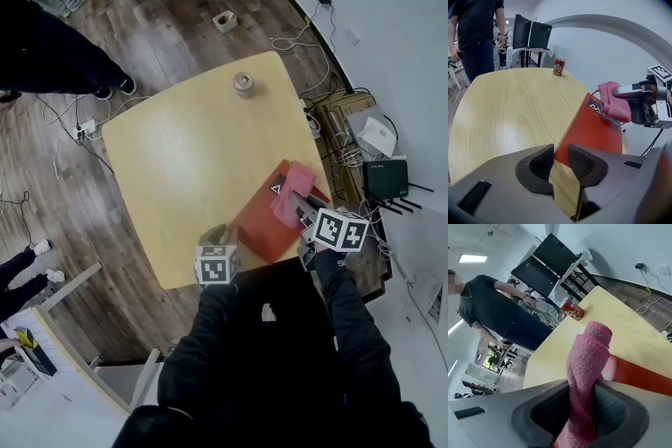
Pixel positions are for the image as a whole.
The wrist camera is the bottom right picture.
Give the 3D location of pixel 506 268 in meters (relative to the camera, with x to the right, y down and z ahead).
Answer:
(-2.274, -2.610, 3.617)

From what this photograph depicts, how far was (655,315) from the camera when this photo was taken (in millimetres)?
706

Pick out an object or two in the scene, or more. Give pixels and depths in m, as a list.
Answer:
- cloth [585, 373]: 0.088 m
- book [659, 383]: 0.078 m

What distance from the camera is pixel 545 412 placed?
7.0 centimetres

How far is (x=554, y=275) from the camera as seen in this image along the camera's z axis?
4.117 feet

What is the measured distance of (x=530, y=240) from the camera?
121.08 inches

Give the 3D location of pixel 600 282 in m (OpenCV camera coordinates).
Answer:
(0.826, -1.158, 1.909)

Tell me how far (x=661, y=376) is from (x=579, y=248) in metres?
2.135

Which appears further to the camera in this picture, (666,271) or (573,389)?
(666,271)

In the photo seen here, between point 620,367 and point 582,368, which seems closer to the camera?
point 582,368

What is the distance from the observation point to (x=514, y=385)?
326.8 centimetres

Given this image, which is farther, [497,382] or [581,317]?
[497,382]

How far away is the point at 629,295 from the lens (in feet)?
3.561

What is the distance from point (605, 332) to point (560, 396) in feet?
0.240

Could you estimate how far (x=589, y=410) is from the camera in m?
0.086

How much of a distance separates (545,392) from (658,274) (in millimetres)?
1064

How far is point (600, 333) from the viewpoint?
97mm

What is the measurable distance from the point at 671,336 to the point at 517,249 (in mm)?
4988
